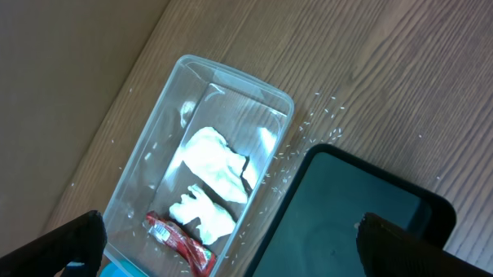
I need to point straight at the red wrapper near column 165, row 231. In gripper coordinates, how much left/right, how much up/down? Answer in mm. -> The gripper should go 108 mm to the left and 267 mm down.
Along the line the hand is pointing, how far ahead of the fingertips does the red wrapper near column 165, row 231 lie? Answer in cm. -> Close to 25.6 cm.
